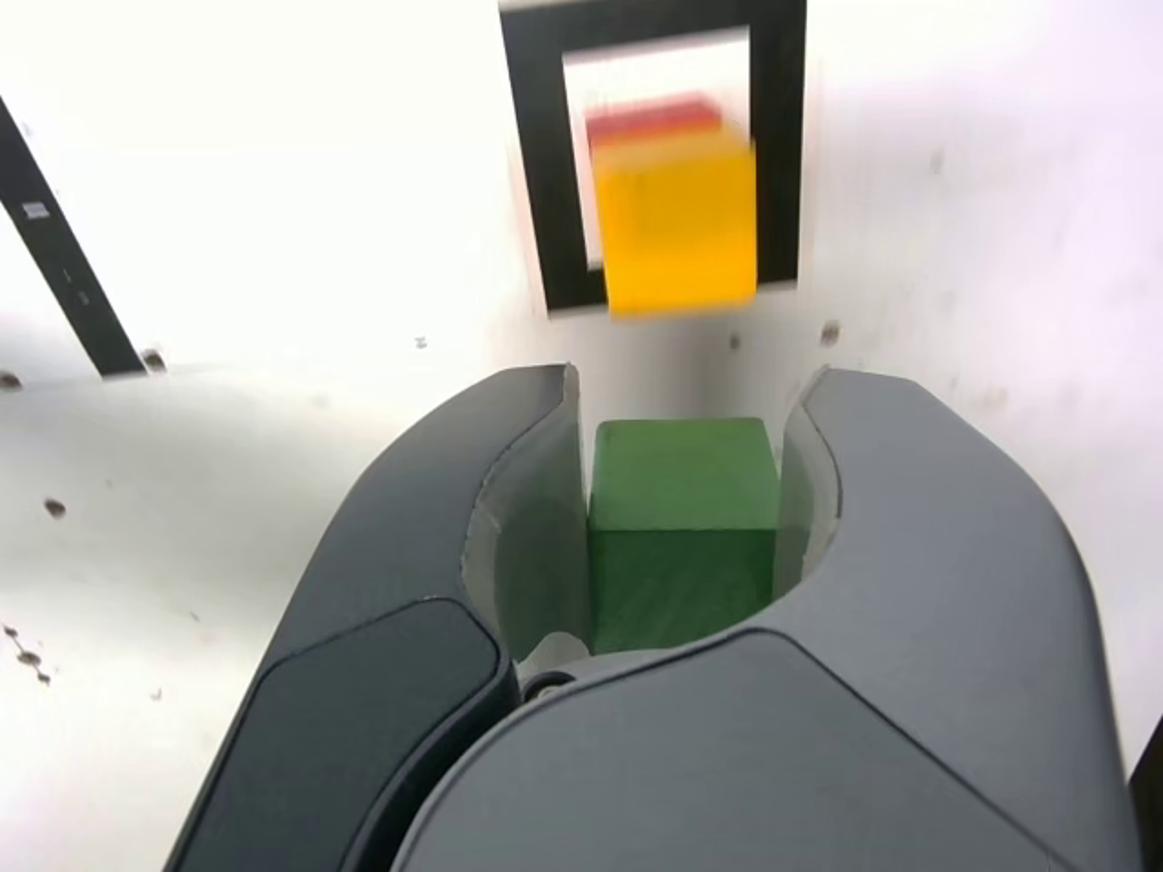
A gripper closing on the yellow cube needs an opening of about 39 mm.
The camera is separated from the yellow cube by 181 mm.
